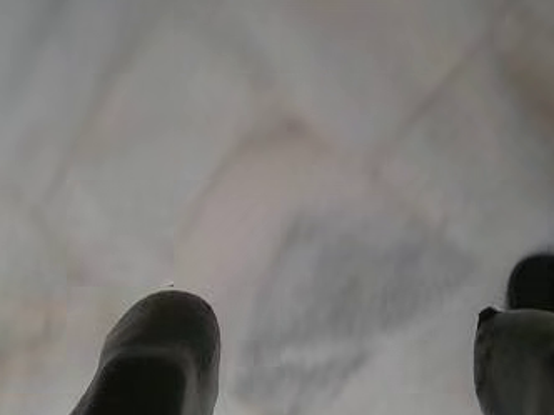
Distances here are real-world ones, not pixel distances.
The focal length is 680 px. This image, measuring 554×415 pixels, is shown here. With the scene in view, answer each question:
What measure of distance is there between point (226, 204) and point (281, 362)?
166mm

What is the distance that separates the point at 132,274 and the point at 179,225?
7.0cm

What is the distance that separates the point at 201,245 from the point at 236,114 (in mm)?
137

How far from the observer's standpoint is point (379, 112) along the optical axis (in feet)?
2.165

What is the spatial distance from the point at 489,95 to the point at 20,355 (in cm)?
54.9

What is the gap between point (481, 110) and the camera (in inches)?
25.25

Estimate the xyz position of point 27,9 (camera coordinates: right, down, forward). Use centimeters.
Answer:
(-29.5, -23.5, 82.7)

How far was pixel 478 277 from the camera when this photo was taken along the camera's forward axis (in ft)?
2.061

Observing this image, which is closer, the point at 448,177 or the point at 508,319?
the point at 508,319

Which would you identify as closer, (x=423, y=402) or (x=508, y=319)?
(x=508, y=319)

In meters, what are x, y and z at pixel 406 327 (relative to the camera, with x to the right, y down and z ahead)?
(0.123, 0.114, 0.637)

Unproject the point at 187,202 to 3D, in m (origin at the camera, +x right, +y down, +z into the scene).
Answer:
(-0.090, -0.004, 0.692)

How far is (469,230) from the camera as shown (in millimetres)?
633

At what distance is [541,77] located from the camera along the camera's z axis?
635 mm

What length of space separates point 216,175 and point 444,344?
277 millimetres

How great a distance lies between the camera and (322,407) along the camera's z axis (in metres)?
0.646

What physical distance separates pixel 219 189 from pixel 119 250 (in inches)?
4.90

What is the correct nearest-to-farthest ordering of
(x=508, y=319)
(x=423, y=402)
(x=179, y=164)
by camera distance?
1. (x=508, y=319)
2. (x=423, y=402)
3. (x=179, y=164)

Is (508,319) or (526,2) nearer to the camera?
(508,319)

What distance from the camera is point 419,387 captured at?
2.064 feet

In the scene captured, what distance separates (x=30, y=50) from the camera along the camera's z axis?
2.662ft

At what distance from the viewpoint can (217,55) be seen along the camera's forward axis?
71.3 cm

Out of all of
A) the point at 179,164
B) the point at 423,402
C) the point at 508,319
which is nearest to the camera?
the point at 508,319
